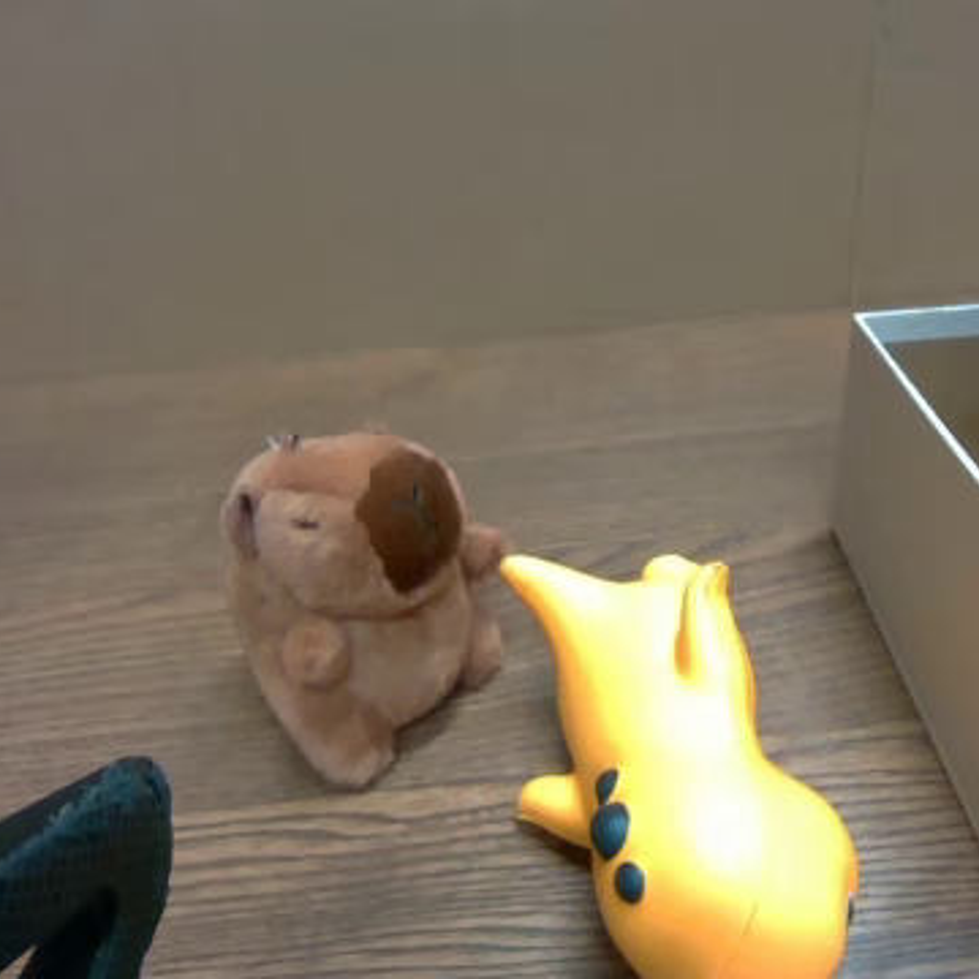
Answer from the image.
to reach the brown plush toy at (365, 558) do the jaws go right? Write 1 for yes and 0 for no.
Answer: 0
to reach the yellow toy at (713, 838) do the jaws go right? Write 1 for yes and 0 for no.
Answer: 1
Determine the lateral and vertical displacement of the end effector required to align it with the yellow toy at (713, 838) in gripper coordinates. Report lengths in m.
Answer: right: 0.024m and down: 0.087m
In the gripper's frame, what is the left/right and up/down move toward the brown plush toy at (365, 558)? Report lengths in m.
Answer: left: 0.071m and down: 0.058m
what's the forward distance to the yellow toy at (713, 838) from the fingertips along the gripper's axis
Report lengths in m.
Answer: 0.075m
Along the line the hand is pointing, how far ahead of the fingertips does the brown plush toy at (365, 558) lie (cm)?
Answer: 15.2cm
